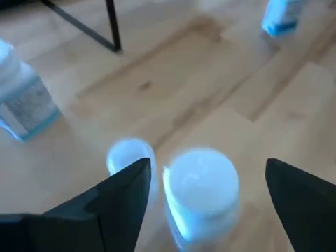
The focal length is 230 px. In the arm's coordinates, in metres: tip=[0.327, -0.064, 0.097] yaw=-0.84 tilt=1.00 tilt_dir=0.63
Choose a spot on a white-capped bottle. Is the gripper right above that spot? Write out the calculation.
White-capped bottle: pixel (199, 188)
Going straight down, the gripper lands at: (203, 182)
Offset right in the image ≈ -0.002 m
Offset up in the image ≈ -0.004 m
Image right, in the arm's axes = (cos(yaw), sin(yaw)) = (cos(-0.84), sin(-0.84)) = (0.667, -0.745)
Image up, in the arm's axes = (-sin(yaw), cos(yaw)) = (0.745, 0.667)
Move = offset right · image right + offset up · image up = -0.002 · (0.667, -0.745) + (-0.004) · (0.745, 0.667) = (-0.004, -0.001) m
Goal = tip + move = (0.327, -0.064) + (-0.004, -0.001) = (0.323, -0.065) m
Length of the move = √((-0.004)² + (-0.001)²) = 0.004 m
Lined up (within 0.02 m)? 0.004 < 0.02, so yes
